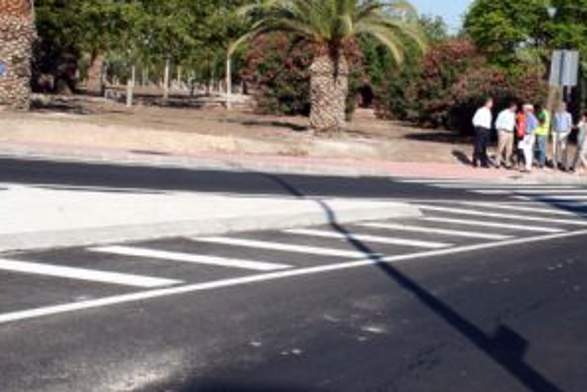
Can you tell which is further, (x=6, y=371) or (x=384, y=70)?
(x=384, y=70)

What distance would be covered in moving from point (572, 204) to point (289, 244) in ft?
30.0

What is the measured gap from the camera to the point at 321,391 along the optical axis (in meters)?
5.74

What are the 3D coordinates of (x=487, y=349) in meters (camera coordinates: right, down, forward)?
(1.44, 1.14, 6.88)

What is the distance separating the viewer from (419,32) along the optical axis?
100 ft

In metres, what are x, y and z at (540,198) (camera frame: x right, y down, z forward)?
(5.14, 0.06, 19.15)

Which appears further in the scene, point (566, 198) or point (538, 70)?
point (538, 70)

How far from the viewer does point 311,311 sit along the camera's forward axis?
25.5ft

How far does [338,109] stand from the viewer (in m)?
31.2

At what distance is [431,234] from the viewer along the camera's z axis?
41.9ft

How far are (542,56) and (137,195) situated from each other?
23.5m

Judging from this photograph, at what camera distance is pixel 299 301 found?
26.7 feet

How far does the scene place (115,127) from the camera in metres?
26.3

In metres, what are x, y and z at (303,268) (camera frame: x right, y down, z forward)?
(0.11, 0.74, 9.68)

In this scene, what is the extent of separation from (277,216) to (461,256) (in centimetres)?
285

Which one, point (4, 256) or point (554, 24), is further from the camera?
point (554, 24)

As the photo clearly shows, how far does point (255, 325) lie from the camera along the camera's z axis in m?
7.25

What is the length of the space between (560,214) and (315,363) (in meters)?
11.0

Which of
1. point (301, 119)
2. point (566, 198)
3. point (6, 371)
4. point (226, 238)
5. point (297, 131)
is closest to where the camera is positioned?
point (6, 371)

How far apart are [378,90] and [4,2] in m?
29.9

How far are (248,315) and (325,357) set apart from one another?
1227 mm

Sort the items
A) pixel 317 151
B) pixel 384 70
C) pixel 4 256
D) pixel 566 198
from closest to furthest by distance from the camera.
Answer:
1. pixel 4 256
2. pixel 566 198
3. pixel 317 151
4. pixel 384 70

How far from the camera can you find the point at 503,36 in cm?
3386
